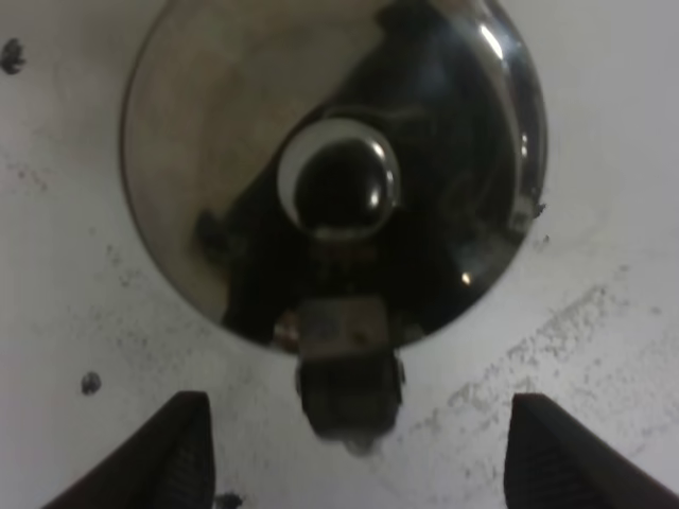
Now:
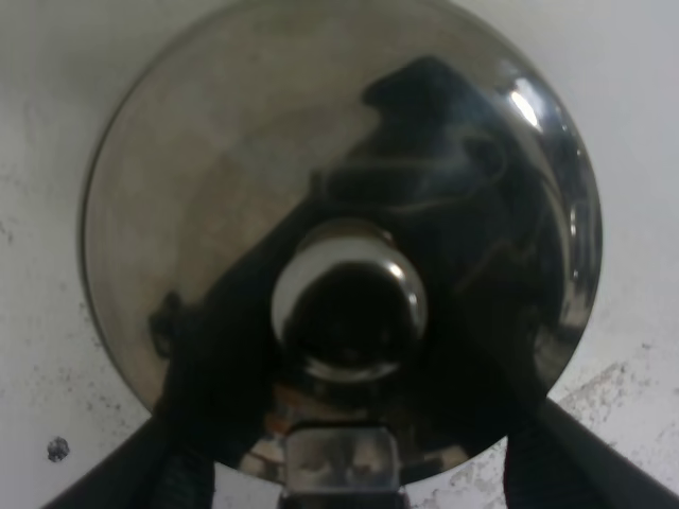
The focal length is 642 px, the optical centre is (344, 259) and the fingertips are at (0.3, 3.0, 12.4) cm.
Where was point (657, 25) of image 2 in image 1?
out of view
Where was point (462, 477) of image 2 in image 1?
[459, 398]
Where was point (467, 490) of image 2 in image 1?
[464, 409]
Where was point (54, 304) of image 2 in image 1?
[84, 248]
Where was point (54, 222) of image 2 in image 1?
[84, 171]
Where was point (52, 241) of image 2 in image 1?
[82, 189]
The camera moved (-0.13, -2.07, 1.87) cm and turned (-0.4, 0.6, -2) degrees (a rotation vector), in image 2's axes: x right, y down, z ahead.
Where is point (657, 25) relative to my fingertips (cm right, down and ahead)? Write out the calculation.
Same point in image 1: out of view, so can't triangulate
Depth ≈ 16.8 cm
Right of the camera ≈ 8.1 cm
Down from the camera ≈ -6.0 cm
Offset = (right, down, depth) − fingertips = (8.1, -6.0, 16.8) − (0.3, 3.0, 12.4) = (7.8, -9.0, 4.4) cm
Between the fingers? no
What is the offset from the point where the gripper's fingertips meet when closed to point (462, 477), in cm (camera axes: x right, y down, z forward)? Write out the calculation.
Same point in image 1: (459, 398)
Lens distortion: small
Corrected for the turn = (459, 398) rotated by (0.4, -0.6, 2) degrees = (447, 397)
Parallax in y = 397 − 477 = -80 px
Pixels from centre = 397 − 259 = 138 px
Depth = (focal length × move down − pixels from centre × move ahead) / parallax = (642 × (-2.07) − 138 × 1.87) / (-80) = (-1328.94 − 258.06) / (-80) = -1587 / (-80) = 19.8 cm
Right of the camera = (x − centre x) × depth / focal length = (462 − 344) × 19.8 / 642 = 3.6 cm
Down from the camera = (y − centre y) × depth / focal length = (477 − 259) × 19.8 / 642 = 6.7 cm
Offset = (right, down, depth) − fingertips = (3.6, 6.7, 19.8) − (0.3, 3.0, 12.4) = (3.3, 3.7, 7.4) cm
Between the fingers? no
